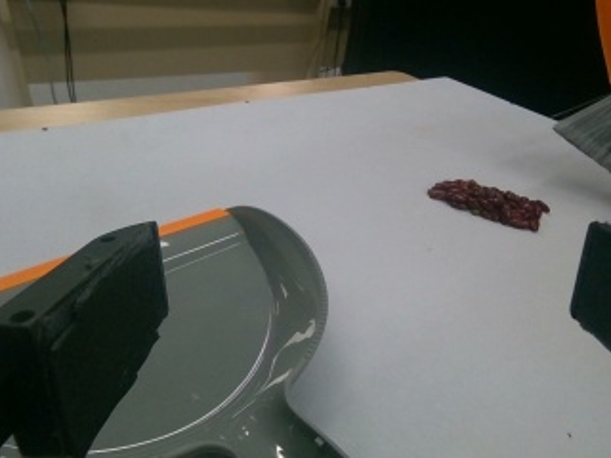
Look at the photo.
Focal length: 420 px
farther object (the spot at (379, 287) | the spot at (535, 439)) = The spot at (379, 287)
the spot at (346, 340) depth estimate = 0.212 m
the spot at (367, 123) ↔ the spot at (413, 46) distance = 0.966 m
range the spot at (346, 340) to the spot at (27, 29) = 1.491 m
